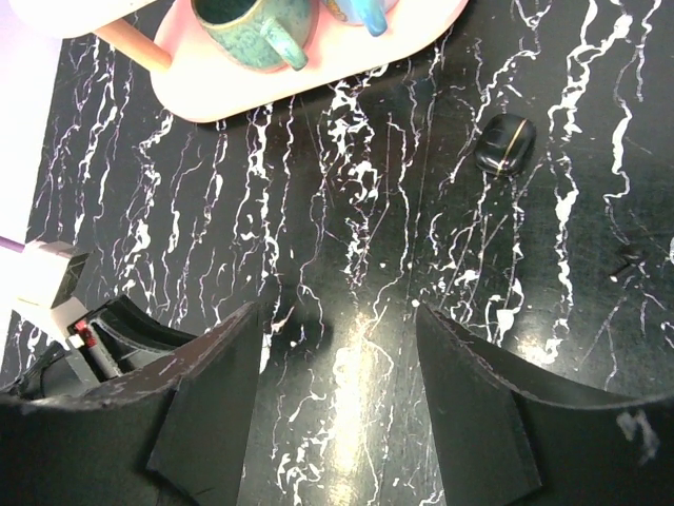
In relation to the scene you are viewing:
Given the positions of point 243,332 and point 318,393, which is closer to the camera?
point 243,332

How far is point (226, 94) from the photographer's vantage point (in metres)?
0.47

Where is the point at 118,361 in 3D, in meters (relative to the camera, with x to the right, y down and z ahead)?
(-0.165, 0.077, 0.303)

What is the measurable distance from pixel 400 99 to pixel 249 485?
43.3 centimetres

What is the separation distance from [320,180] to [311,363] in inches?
7.54

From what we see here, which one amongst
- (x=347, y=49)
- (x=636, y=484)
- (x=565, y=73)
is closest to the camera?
(x=636, y=484)

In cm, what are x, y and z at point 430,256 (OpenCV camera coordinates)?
(8.4, -0.1, 39.1)

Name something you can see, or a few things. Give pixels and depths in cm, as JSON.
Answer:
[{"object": "black oval case", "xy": [506, 142], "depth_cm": 35.6}]

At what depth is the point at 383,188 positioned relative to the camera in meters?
0.42

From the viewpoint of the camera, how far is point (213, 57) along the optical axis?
479mm

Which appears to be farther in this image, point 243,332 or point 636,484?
point 243,332

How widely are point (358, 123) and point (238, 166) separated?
0.15 m

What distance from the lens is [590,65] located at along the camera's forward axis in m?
0.36

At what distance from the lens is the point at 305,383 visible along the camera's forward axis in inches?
16.66

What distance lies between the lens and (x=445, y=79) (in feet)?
1.33

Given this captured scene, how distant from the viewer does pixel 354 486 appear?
1.291 feet

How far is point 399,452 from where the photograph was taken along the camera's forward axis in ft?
1.25

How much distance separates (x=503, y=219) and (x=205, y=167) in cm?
34.8
